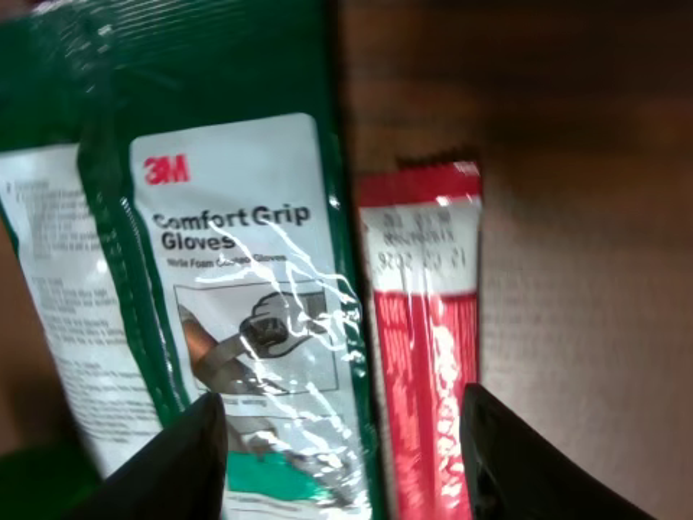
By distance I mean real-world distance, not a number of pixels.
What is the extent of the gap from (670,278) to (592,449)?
5.8 cm

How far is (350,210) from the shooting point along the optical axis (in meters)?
0.13

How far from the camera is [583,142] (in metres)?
0.12

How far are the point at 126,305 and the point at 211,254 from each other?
42 millimetres

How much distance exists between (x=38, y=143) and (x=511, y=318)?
0.16 metres

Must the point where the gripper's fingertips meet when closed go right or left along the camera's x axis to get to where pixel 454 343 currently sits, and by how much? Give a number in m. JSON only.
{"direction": "right", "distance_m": 0.034}

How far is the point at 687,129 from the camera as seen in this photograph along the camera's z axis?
0.11m

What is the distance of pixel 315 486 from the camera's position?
16.5 cm

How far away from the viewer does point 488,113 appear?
0.12 m

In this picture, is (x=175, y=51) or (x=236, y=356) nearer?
(x=175, y=51)

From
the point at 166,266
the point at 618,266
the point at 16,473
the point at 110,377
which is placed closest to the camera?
the point at 618,266

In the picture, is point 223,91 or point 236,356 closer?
point 223,91

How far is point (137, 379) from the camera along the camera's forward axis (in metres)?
0.17

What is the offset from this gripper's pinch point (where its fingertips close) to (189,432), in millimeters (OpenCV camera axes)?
(-23, -6, -19)

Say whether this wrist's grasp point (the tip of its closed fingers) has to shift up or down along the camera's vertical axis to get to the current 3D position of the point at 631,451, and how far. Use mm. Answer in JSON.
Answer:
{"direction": "down", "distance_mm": 22}

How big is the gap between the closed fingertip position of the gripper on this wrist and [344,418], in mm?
62

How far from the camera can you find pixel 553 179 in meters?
0.12

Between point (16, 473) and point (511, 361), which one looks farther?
point (16, 473)

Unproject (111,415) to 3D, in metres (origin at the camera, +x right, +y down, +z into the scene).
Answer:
(-0.093, 0.062, 0.182)

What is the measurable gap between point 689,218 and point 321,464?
13.1 cm

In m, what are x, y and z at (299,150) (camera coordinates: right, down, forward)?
(-0.013, -0.029, 0.126)

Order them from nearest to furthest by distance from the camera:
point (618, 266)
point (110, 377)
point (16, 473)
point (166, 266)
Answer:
point (618, 266), point (166, 266), point (110, 377), point (16, 473)

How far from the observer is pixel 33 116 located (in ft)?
0.50

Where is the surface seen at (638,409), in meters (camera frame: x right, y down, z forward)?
(0.083, 0.042, 0.134)

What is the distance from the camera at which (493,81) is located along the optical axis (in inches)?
4.56

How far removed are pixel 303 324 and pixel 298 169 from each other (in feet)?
0.16

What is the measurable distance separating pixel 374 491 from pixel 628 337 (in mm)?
96
